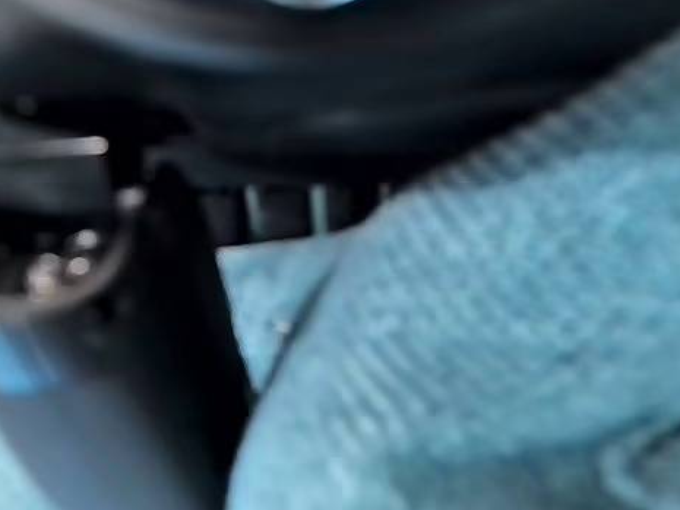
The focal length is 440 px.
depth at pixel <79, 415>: 6.0 cm
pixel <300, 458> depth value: 6.0 cm
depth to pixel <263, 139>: 6.3 cm
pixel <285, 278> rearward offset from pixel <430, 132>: 4.1 cm
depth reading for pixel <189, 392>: 6.7 cm
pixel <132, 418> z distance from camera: 6.3 cm
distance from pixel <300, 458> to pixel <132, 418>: 2.5 cm
